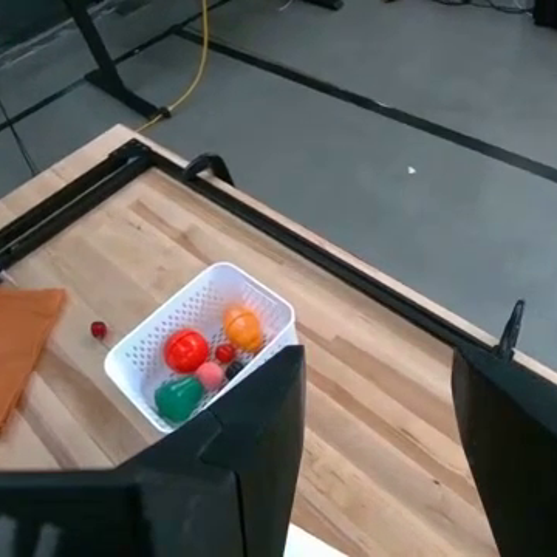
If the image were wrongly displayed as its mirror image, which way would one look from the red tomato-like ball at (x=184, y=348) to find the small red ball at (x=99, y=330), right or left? right
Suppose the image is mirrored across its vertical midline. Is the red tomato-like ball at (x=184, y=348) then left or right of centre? right
